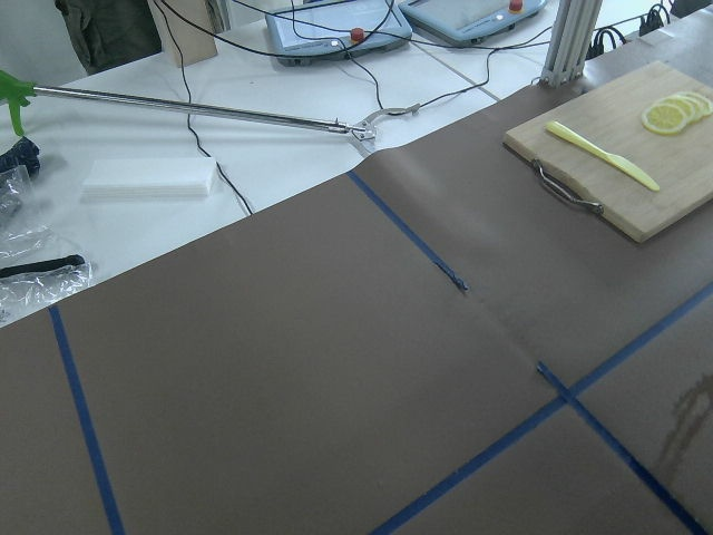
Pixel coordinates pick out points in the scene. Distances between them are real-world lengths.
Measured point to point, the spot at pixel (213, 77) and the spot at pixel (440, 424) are 89.6cm apart.
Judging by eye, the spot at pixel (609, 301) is 56.6cm from the camera.
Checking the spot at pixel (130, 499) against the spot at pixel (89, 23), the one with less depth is the spot at pixel (130, 499).
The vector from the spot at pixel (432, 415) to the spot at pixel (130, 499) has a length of 28.1cm.
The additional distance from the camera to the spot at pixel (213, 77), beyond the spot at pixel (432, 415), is 59.2cm.
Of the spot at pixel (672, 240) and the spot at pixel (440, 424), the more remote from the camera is the spot at pixel (672, 240).
